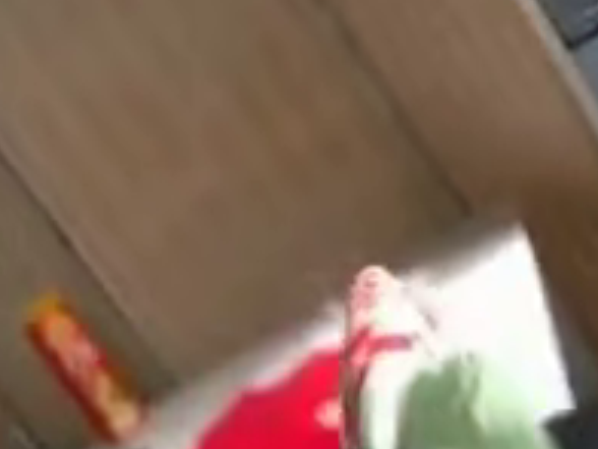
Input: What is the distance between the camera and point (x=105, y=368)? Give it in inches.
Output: 52.4 in
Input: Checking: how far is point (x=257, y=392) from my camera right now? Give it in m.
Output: 1.041 m
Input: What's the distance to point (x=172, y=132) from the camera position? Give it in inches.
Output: 56.4 in
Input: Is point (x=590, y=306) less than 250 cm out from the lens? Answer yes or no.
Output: yes
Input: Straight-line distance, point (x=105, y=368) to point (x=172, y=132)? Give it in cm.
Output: 34.2 cm
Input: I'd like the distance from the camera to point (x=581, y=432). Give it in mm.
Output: 623 mm
